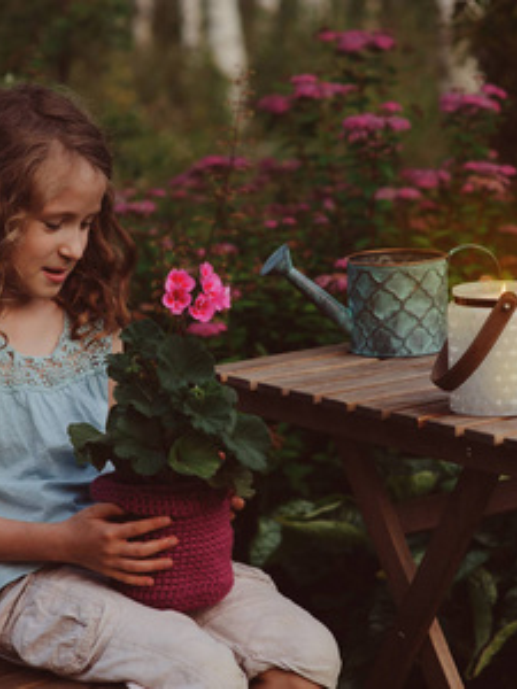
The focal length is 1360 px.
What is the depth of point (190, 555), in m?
2.031
